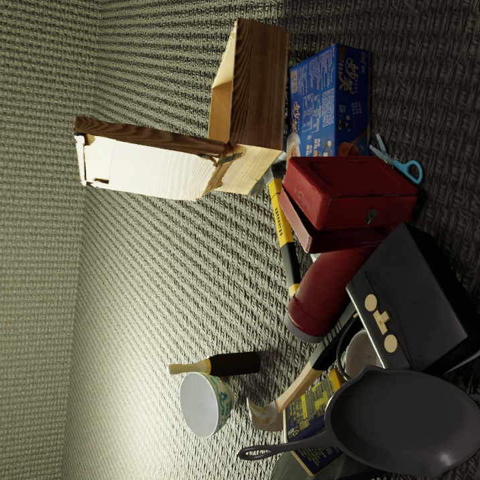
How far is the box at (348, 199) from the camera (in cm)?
84.9
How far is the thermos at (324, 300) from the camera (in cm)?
93.9
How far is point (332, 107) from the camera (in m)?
0.960
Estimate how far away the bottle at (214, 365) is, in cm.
121.4
